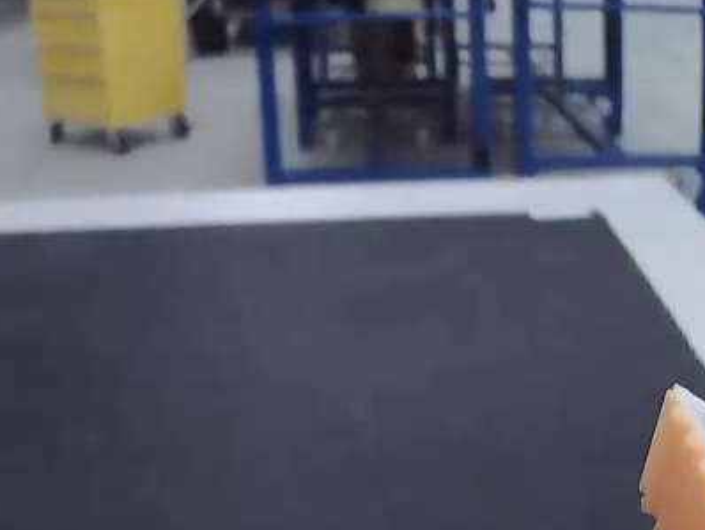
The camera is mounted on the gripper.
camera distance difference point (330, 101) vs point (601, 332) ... 310.3 centimeters.
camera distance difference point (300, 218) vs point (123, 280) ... 15.3 centimeters.
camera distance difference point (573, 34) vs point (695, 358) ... 432.1 centimeters.
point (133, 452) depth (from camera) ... 58.3 centimeters.
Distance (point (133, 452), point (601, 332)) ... 35.8 centimeters.
